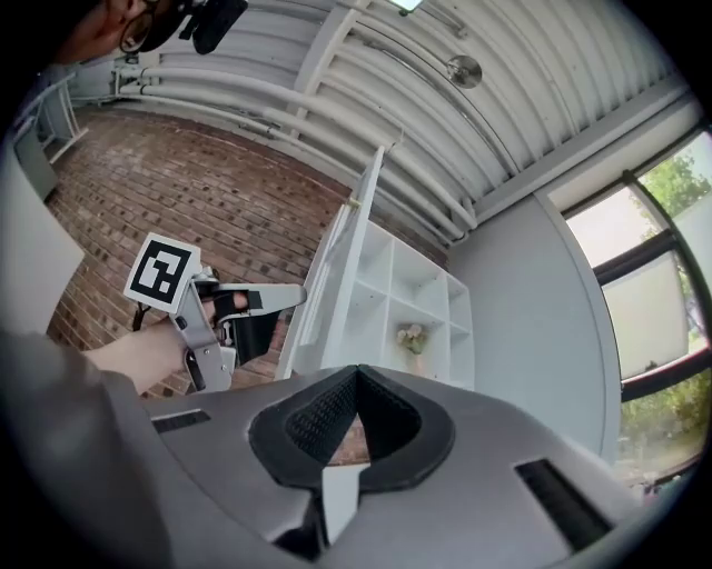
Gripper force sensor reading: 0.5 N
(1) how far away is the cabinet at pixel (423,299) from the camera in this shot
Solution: Approximately 100.9 cm.
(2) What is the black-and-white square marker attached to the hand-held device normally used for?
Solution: Visual tracking and position estimation
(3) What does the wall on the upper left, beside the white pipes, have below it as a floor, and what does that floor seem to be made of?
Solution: The floor appears to be made of reddish-brown bricks.
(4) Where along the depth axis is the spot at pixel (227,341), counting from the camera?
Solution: 16.7 cm, roughly.
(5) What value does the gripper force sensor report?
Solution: 0.5 N
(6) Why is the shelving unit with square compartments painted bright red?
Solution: The shelving unit is not red; it is white.
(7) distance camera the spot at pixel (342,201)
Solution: Close to 116.6 cm.
